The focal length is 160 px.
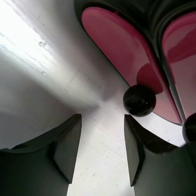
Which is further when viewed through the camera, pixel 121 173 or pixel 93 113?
pixel 121 173

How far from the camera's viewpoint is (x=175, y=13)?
0.06m

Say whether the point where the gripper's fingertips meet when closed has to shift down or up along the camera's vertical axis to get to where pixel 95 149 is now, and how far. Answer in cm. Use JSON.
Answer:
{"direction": "down", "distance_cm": 4.4}

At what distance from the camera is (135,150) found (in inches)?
3.31

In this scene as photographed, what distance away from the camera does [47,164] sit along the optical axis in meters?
0.07

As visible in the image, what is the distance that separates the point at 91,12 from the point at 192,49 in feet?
0.19

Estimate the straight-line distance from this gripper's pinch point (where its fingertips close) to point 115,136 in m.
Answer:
0.07

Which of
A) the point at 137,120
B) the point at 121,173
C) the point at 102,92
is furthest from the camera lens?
the point at 121,173

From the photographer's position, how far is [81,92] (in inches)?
5.71

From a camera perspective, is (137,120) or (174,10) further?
(137,120)

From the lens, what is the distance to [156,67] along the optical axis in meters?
0.10

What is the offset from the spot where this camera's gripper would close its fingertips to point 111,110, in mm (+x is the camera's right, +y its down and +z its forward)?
(12, -4, 35)

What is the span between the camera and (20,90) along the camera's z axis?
110 millimetres

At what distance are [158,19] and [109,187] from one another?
26.4 centimetres

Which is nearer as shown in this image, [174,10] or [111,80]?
[174,10]

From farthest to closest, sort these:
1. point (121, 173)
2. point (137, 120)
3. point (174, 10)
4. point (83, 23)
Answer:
point (121, 173) → point (137, 120) → point (83, 23) → point (174, 10)

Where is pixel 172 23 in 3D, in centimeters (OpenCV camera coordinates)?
(3.1, -3.1, 6.6)

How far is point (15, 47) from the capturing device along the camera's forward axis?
9.8 cm

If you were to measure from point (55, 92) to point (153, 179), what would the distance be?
9.4cm

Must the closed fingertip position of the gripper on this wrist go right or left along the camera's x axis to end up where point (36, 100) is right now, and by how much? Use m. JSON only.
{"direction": "left", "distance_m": 0.048}

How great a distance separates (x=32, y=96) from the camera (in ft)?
0.38

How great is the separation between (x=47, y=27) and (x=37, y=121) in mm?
68

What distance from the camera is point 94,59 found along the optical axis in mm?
140

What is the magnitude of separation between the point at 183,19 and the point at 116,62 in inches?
2.94

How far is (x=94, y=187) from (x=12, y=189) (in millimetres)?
200

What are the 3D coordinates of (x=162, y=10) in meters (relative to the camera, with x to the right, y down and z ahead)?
(0.027, -0.036, 0.065)

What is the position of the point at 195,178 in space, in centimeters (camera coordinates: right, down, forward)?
(2.1, 1.7, 3.2)
